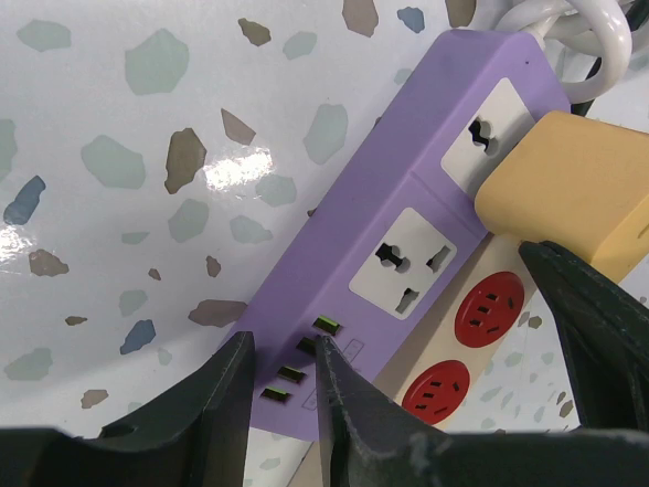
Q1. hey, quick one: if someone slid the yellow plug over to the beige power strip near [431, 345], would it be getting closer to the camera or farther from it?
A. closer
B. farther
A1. B

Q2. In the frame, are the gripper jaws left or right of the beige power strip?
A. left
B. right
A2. A

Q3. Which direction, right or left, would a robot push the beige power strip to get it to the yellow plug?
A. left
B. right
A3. B

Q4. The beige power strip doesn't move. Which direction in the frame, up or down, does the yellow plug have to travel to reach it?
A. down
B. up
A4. A

